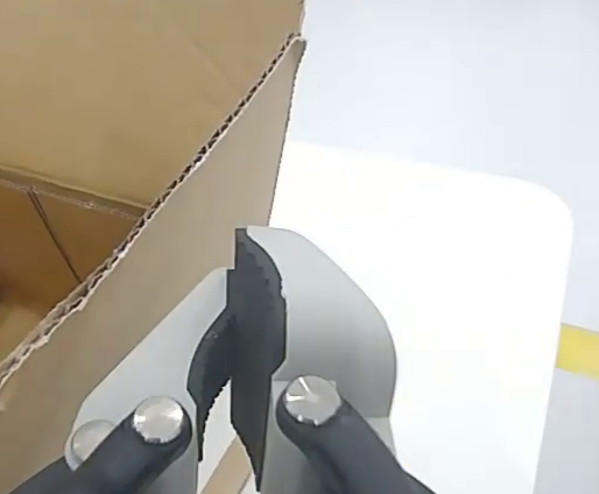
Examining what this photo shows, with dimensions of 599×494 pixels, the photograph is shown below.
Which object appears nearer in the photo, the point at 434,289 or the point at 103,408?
the point at 103,408

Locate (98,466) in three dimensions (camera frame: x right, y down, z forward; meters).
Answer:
(-0.029, 0.031, 0.074)

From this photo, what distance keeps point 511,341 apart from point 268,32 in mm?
272

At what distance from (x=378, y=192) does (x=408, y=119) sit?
1.14m

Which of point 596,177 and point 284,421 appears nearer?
point 284,421

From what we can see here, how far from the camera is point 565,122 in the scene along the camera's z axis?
1526mm

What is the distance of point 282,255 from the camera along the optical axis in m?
0.11

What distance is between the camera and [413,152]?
1.49 m

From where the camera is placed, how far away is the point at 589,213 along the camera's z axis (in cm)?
130.9

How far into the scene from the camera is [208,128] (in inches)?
11.11

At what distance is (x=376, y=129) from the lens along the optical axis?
5.129ft

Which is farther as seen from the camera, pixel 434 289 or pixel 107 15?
pixel 434 289

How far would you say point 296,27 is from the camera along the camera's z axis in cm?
25.0

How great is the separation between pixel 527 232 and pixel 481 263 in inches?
2.03

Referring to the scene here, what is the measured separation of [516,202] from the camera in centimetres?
49.1

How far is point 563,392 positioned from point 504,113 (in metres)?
0.82

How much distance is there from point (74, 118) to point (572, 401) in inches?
39.08

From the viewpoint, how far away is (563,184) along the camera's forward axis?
4.520ft

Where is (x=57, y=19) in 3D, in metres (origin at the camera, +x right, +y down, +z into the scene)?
(-0.138, -0.127, 0.307)

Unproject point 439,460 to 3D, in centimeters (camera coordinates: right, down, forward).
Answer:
(8.4, 13.5, 35.2)

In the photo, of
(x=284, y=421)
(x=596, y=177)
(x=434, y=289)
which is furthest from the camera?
(x=596, y=177)

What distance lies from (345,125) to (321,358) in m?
1.54

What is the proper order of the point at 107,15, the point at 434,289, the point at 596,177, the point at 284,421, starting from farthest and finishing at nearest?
the point at 596,177 → the point at 434,289 → the point at 107,15 → the point at 284,421
